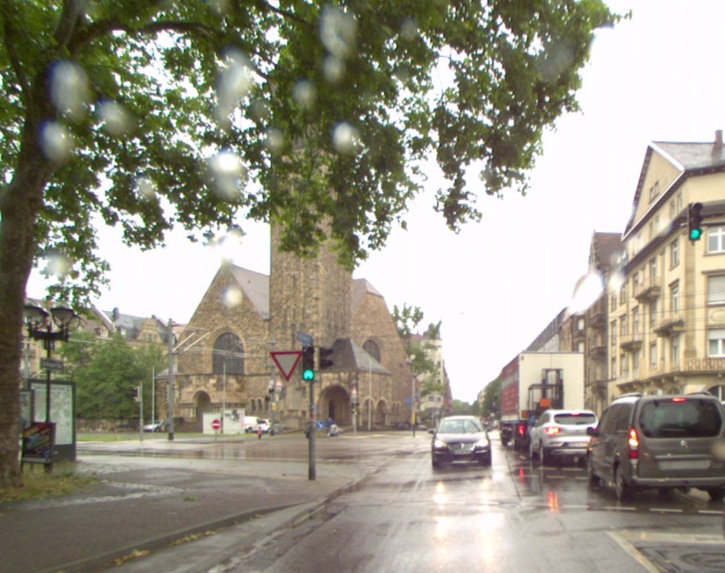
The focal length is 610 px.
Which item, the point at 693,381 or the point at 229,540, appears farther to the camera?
the point at 693,381

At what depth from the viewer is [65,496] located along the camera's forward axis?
11898mm

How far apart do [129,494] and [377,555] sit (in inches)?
304

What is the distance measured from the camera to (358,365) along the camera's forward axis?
222 ft

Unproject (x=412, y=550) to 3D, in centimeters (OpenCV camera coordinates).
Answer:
(59, 317, 697)

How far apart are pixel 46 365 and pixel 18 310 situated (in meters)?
2.80

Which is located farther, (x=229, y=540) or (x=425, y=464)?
(x=425, y=464)

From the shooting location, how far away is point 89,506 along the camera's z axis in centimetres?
1113

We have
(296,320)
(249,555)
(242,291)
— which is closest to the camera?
(249,555)

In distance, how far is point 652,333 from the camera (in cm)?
4813

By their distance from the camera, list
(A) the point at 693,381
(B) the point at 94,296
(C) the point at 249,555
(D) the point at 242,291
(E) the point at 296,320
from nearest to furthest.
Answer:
(C) the point at 249,555 → (B) the point at 94,296 → (A) the point at 693,381 → (E) the point at 296,320 → (D) the point at 242,291

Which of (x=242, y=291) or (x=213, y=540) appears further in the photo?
(x=242, y=291)

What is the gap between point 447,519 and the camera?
9.12 m

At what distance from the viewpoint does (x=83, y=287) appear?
21.2m

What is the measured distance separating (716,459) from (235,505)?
813cm

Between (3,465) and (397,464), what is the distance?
11165 millimetres

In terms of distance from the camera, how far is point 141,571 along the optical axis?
6.58 meters

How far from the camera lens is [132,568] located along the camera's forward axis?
262 inches

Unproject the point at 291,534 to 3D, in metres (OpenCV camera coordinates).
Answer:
(-1.00, 3.51, 8.45)

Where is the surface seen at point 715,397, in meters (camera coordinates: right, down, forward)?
(24.08, 7.16, 38.15)

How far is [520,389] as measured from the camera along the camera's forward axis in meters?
22.7

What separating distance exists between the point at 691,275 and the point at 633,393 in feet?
51.2

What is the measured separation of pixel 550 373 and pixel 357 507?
1368 centimetres
